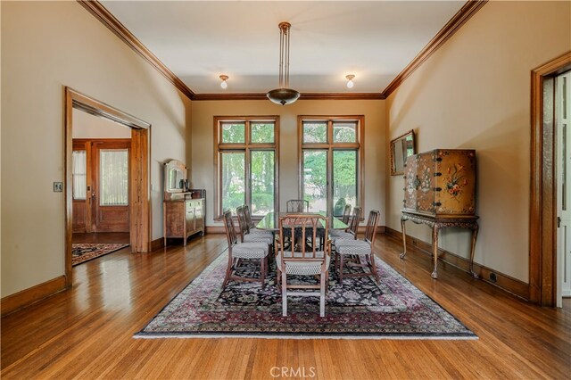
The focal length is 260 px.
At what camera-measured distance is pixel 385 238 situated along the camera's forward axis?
19.6 ft

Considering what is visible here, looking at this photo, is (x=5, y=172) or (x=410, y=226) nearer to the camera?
(x=5, y=172)

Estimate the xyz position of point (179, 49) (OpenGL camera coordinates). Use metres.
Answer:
(-1.79, 2.38, -4.48)

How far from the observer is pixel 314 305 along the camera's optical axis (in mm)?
2562

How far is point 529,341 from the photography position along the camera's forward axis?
1954 mm

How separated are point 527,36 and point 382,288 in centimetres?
299

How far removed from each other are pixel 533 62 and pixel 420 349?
289 cm

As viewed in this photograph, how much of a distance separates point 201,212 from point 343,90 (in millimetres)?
4546

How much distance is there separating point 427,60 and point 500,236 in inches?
124

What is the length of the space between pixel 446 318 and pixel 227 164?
573cm

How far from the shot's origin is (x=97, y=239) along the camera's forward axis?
587 cm

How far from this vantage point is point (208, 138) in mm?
6754

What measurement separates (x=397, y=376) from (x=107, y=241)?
606cm

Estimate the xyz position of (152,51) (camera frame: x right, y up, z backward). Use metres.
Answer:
(-2.29, 2.38, -4.54)

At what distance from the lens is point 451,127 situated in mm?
3908

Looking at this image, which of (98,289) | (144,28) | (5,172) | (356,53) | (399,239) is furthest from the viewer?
(399,239)

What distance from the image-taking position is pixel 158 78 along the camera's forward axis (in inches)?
199

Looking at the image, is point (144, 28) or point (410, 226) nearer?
point (144, 28)

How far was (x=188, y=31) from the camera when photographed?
3930 mm

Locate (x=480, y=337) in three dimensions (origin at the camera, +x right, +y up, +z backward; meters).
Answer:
(1.48, -1.12, -2.01)

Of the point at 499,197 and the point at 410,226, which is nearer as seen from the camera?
the point at 499,197

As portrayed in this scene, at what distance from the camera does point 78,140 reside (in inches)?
260

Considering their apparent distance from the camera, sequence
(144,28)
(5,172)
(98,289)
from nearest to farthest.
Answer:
(5,172) → (98,289) → (144,28)
